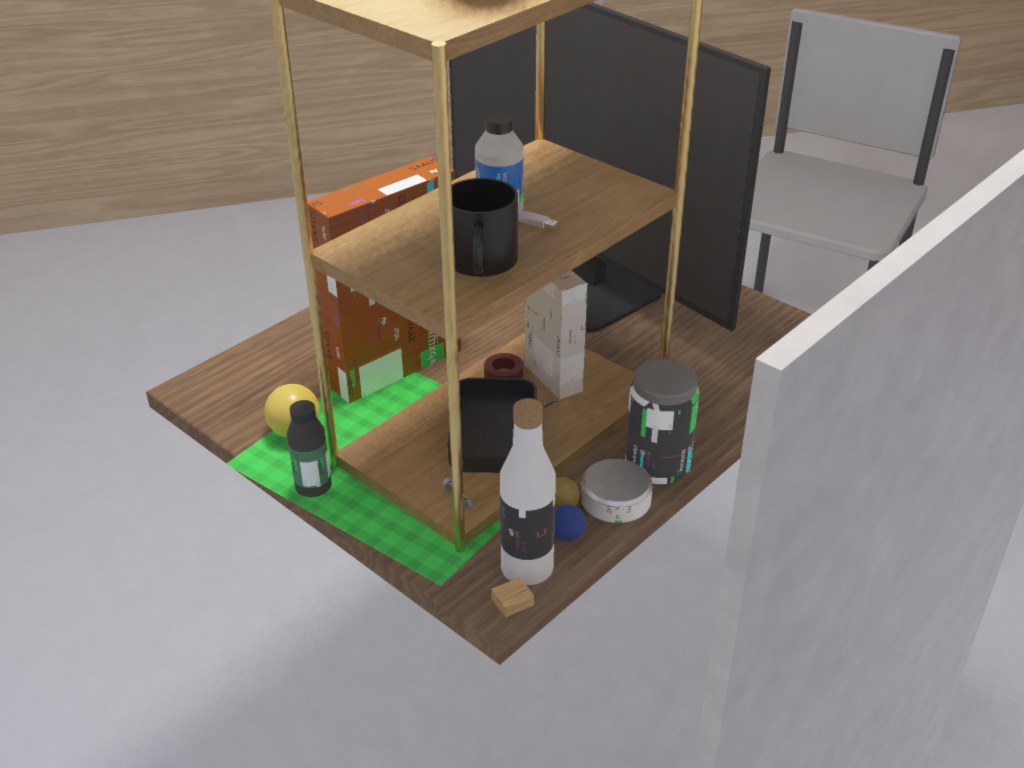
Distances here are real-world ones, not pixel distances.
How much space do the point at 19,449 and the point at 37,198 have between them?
45.22 inches

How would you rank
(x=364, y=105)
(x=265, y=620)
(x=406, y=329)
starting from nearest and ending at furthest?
(x=406, y=329)
(x=265, y=620)
(x=364, y=105)

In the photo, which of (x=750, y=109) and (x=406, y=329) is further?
(x=406, y=329)

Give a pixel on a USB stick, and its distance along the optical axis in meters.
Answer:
[536,220], 1.320 meters

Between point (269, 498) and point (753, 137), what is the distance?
1.697 m

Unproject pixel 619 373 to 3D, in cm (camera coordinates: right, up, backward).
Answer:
(14.7, 1.4, -159.3)

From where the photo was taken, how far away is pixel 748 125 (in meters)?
1.408

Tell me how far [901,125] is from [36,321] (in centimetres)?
244.6

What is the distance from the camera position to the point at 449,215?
108.1 cm

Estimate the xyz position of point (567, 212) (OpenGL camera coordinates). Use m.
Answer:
(0.065, 0.200, -1.353)

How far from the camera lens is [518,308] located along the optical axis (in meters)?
1.755

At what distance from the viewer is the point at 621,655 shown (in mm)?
2374

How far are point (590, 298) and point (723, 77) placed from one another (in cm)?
44.7

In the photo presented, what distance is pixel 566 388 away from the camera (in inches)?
60.65

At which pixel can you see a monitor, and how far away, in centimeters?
(636, 132), 156.1 centimeters

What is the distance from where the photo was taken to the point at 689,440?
1.408 meters

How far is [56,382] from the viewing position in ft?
10.235

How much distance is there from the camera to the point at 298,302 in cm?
342.8

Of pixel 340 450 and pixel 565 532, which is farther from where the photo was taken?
pixel 340 450
